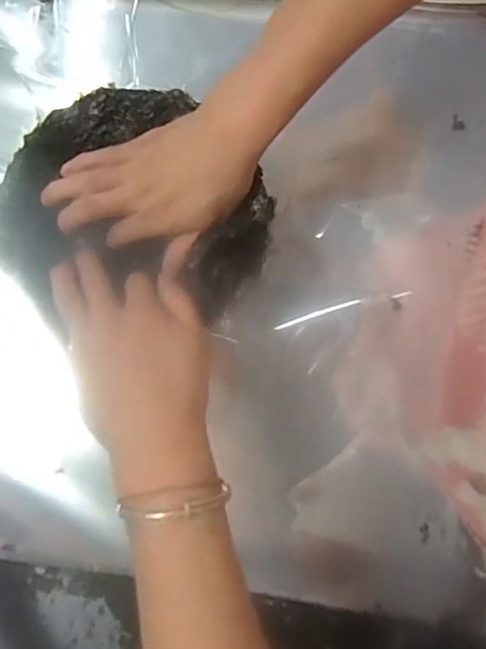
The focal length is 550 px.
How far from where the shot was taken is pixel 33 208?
410mm

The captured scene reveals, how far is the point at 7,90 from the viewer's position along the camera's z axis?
50.0cm

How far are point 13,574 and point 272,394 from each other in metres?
0.257

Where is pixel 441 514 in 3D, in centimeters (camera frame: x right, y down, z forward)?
(17.3, 15.3, 51.0)

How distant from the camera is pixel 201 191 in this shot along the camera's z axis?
36.1 cm

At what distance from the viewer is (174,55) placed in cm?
46.2

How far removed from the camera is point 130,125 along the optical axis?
1.295 ft

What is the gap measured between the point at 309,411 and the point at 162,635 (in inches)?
10.36

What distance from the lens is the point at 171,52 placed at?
0.461m

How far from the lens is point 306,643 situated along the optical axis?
20.20 inches

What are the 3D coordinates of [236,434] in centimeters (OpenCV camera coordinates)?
(-0.4, 9.1, 53.5)

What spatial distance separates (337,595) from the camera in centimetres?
50.4

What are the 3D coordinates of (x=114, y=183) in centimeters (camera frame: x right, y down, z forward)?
(-9.4, -10.8, 39.4)

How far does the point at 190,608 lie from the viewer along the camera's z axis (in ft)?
1.014
